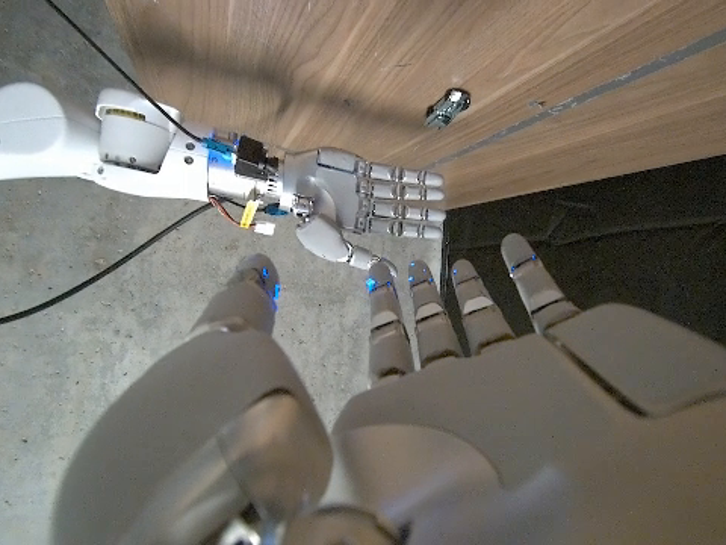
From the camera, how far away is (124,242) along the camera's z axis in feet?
2.62

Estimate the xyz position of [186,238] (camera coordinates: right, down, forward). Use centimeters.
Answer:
(-41.1, -7.2, 83.2)

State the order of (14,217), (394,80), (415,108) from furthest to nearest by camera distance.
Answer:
(14,217) > (415,108) > (394,80)

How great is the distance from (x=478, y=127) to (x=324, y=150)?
0.750 feet

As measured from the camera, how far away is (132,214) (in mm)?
802

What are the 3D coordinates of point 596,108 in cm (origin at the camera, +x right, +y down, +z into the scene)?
(27.4, -17.6, 37.7)

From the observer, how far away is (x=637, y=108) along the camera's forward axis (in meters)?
0.36

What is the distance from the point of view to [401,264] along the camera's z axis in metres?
1.04

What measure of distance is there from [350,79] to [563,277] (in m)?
0.56

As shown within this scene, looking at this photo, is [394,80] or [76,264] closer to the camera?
[394,80]

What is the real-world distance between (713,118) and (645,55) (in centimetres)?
16.4

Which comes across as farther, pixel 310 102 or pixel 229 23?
pixel 310 102

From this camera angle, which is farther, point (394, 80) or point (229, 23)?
point (394, 80)

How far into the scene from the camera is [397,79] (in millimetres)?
392

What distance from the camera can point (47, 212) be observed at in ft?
2.47

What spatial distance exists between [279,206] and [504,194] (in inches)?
22.18

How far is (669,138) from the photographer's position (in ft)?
1.36

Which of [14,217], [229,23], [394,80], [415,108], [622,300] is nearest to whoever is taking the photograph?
[229,23]

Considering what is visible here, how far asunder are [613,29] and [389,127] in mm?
299

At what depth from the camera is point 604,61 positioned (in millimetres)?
305

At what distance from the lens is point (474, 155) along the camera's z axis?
563mm

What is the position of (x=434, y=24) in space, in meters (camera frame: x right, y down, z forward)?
(0.065, -0.202, 0.301)

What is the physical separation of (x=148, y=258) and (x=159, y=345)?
18.6 cm
